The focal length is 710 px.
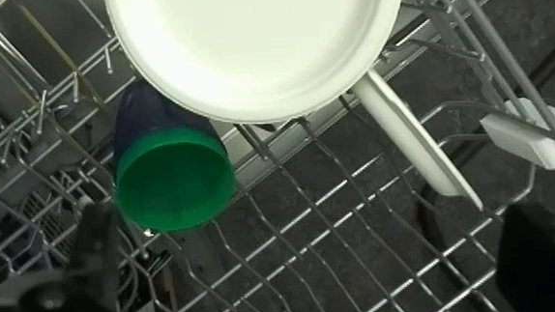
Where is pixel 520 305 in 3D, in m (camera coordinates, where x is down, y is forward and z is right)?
(0.032, 0.161, 0.050)

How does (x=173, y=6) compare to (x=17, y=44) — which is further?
(x=17, y=44)

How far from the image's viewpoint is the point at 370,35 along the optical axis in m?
0.401

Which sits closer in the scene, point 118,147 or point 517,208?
point 517,208

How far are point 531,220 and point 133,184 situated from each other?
33.3cm

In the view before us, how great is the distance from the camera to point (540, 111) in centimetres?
44.2

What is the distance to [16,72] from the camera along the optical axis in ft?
1.677

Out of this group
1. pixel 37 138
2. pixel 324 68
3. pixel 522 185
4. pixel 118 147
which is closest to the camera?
pixel 324 68

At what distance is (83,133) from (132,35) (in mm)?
123

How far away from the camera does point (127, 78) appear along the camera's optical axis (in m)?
0.507

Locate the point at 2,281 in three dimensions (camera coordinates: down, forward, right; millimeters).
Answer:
(102, 548, -221)

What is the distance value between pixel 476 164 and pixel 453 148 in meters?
0.071

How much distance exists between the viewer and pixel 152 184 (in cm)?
46.8

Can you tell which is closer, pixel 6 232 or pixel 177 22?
pixel 177 22

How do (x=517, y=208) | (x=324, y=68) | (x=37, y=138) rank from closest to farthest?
1. (x=517, y=208)
2. (x=324, y=68)
3. (x=37, y=138)

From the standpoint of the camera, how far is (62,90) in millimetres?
487

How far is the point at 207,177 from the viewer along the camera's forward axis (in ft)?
1.553

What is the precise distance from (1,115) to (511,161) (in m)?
0.999

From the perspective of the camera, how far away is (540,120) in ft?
1.538

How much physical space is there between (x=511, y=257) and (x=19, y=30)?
0.462 m

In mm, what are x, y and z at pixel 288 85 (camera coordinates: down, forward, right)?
(-41, 420, 6)

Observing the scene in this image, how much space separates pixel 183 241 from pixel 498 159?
33.95 inches

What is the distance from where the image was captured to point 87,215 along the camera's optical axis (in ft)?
0.476
